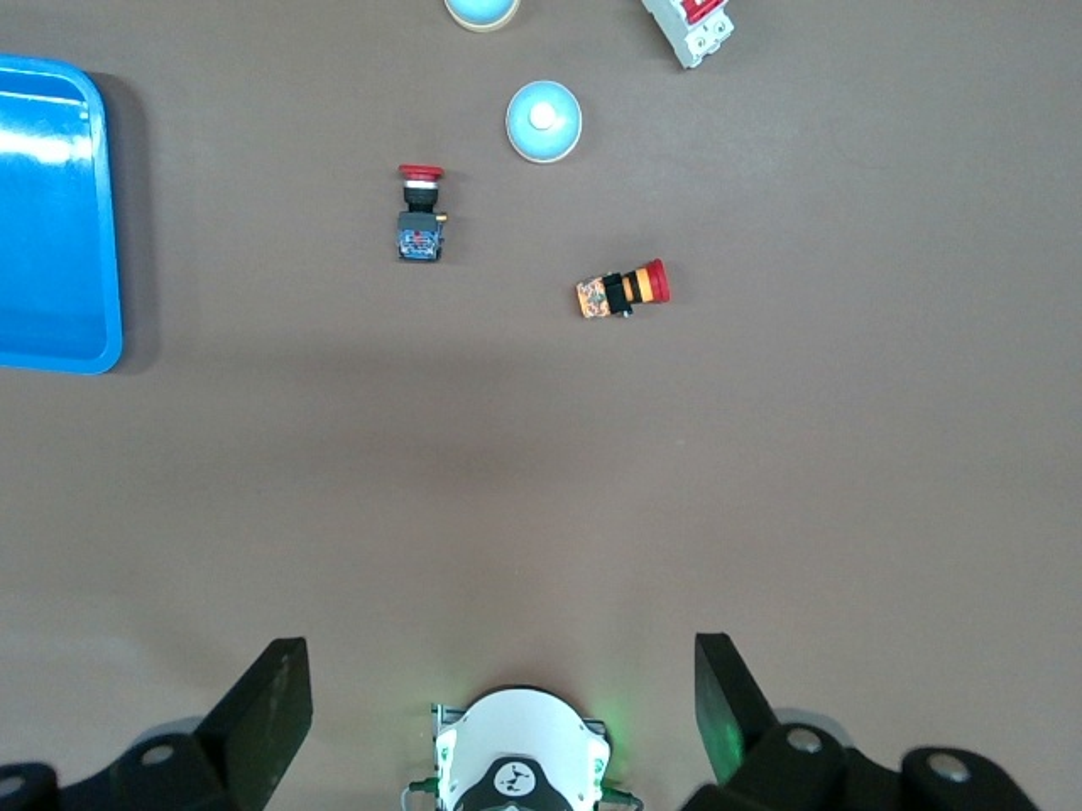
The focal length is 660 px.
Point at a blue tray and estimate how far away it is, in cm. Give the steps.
Pixel: (103, 222)
Edge pixels: (62, 63), (62, 372)
Size in the image = 372 - 63 = 309 px
Physical size ≈ 26.2 cm
Distance from the camera = focal length * physical size / size in the image = 660 * 26.2 / 309 = 56.0 cm
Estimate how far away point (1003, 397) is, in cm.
59.7
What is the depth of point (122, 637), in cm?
70.4
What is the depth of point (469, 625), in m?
0.68
